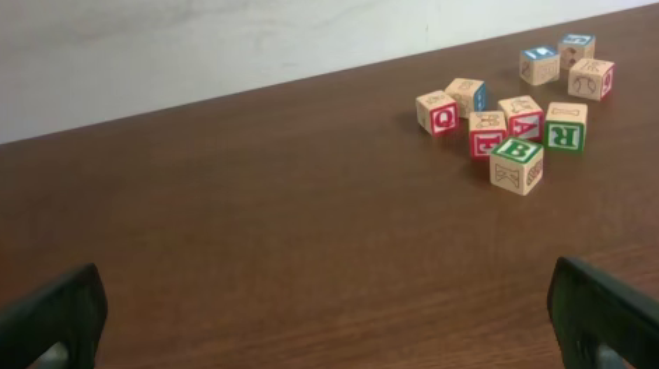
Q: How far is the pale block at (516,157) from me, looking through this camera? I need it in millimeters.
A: 345 mm
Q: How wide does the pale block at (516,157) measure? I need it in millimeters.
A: 42 mm
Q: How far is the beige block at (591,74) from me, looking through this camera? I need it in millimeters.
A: 432 mm
